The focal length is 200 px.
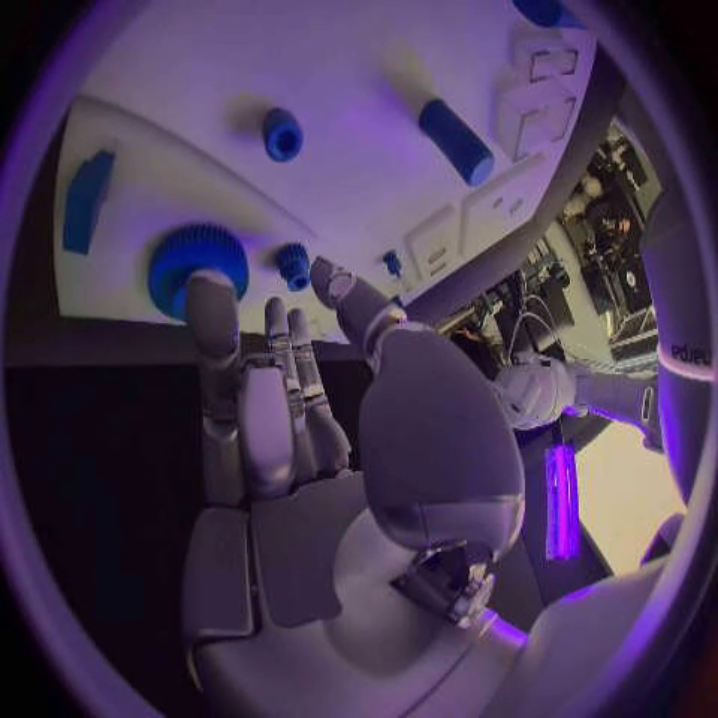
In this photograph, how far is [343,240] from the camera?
14.1cm

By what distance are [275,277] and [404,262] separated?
0.140 metres

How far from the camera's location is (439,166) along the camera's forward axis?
109 mm

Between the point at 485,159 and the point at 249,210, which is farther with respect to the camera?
the point at 249,210

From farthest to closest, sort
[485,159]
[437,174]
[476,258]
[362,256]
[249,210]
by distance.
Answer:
[476,258]
[362,256]
[437,174]
[249,210]
[485,159]

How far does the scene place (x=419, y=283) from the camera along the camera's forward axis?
11.10 inches

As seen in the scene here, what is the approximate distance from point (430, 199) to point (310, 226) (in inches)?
3.99

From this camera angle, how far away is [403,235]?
16.8 cm

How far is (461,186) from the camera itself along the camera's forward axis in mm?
136

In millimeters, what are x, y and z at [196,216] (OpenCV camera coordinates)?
(-77, -55, 71)

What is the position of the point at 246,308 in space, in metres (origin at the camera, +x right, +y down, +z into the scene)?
(-0.090, -0.032, 0.151)

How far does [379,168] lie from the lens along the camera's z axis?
95mm

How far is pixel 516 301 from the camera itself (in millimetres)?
666

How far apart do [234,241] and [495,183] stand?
0.743ft

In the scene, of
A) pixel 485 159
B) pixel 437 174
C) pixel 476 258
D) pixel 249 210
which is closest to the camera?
pixel 485 159

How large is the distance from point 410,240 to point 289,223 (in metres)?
0.114

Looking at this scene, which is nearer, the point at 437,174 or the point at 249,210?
the point at 249,210

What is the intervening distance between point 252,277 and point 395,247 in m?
0.130

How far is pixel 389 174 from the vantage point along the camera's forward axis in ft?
0.333

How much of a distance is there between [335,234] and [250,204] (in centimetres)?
6.2

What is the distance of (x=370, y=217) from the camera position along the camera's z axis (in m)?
0.131

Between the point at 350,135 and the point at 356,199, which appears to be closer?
the point at 350,135

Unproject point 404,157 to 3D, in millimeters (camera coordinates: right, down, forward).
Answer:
(30, -93, 93)
